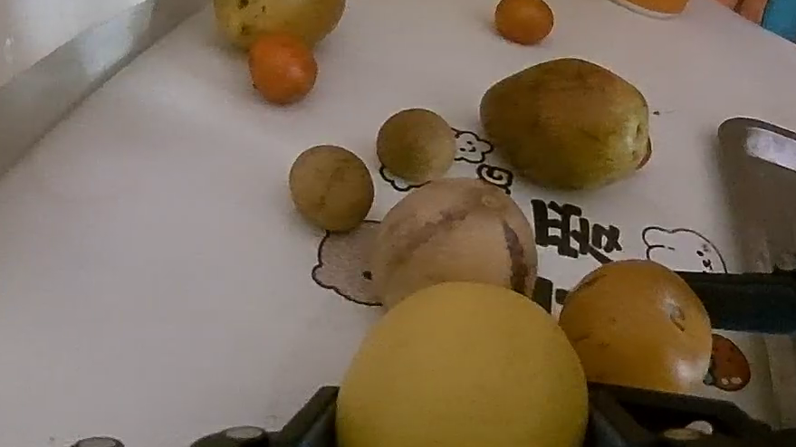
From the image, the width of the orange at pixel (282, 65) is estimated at 26 millimetres.
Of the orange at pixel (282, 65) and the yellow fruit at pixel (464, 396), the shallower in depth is the yellow fruit.
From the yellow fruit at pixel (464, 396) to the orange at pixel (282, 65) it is 178 millimetres.
